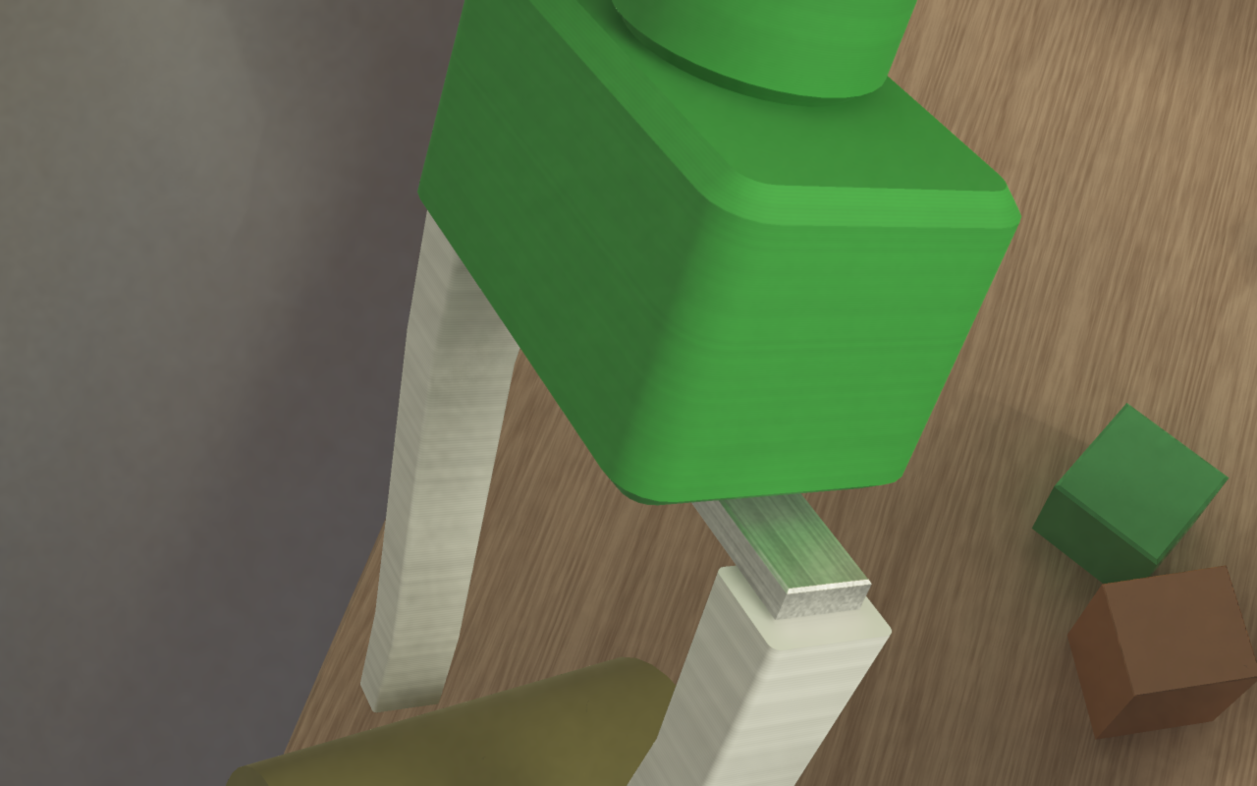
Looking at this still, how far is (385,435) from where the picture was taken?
1.198 meters

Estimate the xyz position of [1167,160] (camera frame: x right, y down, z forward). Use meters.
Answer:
(0.230, -0.099, 0.740)

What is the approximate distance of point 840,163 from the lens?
0.235 metres

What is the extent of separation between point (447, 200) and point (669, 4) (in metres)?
0.064

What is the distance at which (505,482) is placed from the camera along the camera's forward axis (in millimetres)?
683

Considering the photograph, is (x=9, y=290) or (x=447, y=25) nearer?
(x=9, y=290)

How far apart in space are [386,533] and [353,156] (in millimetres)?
642

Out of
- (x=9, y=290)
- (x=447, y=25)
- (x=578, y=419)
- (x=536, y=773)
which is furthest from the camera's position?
(x=447, y=25)

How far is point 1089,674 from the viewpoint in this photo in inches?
24.79

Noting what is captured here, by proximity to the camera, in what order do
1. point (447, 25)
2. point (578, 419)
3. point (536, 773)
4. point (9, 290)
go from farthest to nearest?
point (447, 25) → point (9, 290) → point (536, 773) → point (578, 419)

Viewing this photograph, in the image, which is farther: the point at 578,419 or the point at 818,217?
the point at 578,419

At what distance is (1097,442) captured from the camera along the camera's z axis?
2.087 ft

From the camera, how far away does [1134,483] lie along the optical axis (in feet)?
2.063

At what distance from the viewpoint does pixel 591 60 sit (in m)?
0.248

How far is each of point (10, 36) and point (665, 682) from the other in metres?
0.382

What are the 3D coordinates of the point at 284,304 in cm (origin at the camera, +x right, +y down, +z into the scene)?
(-18.7, -4.8, 94.2)

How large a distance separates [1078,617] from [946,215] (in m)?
0.450

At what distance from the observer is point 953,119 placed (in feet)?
2.464

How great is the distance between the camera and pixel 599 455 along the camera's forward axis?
9.78 inches

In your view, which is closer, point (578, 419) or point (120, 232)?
point (578, 419)

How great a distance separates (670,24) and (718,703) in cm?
9.8

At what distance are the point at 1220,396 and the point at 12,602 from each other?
508 millimetres

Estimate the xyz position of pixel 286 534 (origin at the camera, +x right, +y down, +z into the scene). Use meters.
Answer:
(-0.208, 0.086, 1.058)
